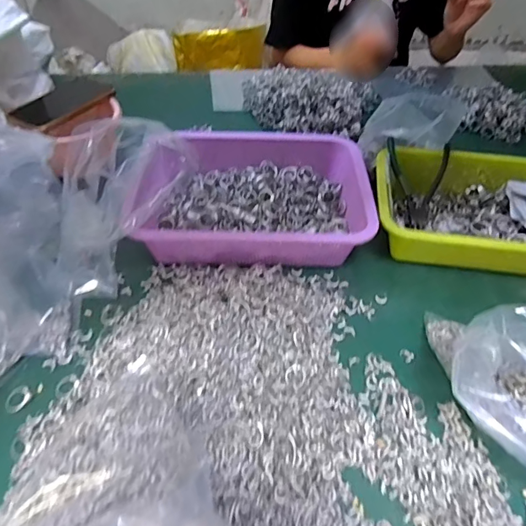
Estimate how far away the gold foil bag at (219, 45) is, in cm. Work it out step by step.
Edges: (175, 53), (263, 46)
True span: about 28.7 cm
Span in the image = sqrt((263 - 175)^2 + (53 - 46)^2) = 88 px
Focal length: about 440 px
Distance from the camera = focal length * true span / span in the image = 440 * 28.7 / 88 = 143.5 cm
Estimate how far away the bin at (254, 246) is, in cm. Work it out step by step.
Edges: (136, 197), (375, 203)
True span: about 32.4 cm
Span in the image = sqrt((375 - 136)^2 + (203 - 197)^2) = 239 px
Distance from the camera = focal length * true span / span in the image = 440 * 32.4 / 239 = 59.6 cm
